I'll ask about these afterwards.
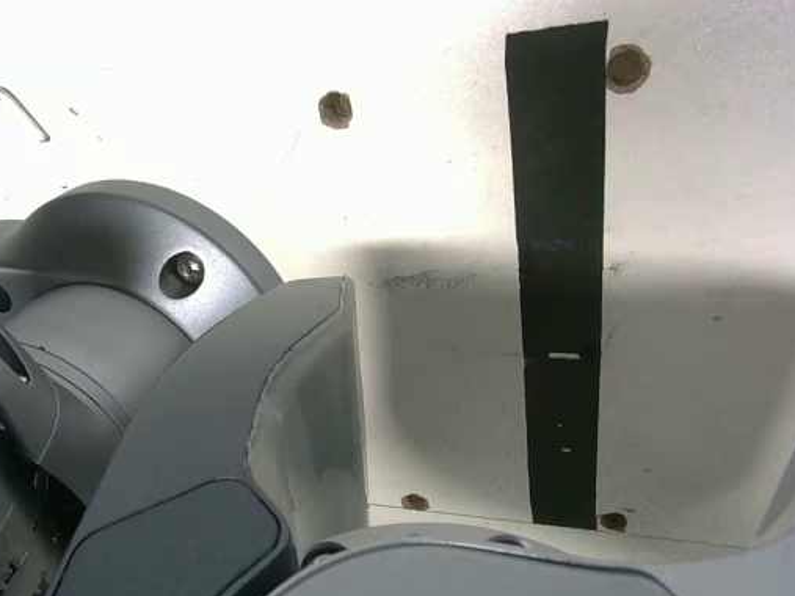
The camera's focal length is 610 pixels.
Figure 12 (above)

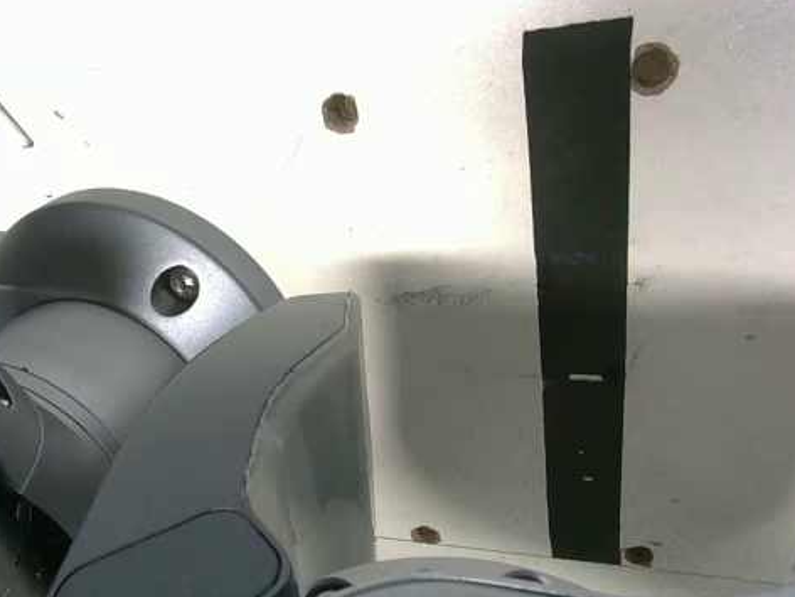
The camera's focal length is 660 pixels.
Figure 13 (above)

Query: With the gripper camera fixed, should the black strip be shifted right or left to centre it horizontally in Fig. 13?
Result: Left.
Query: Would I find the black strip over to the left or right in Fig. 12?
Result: Right.
